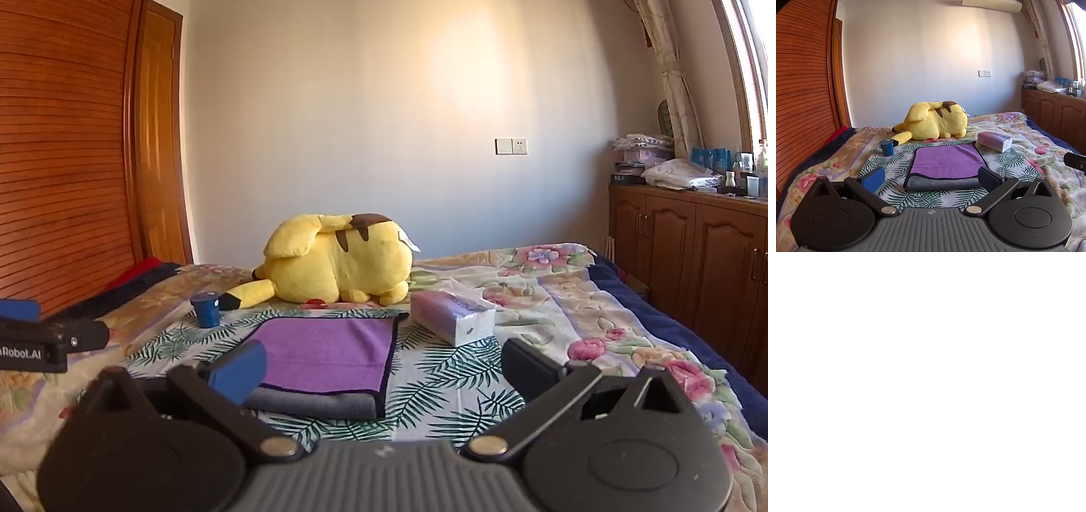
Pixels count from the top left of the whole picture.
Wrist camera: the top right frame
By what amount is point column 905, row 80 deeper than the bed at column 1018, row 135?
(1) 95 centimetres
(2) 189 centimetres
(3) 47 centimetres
1

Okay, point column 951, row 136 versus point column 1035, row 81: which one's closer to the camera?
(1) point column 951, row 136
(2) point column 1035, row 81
1

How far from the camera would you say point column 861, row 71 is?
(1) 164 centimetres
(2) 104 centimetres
1

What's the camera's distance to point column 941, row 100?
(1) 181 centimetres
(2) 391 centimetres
1

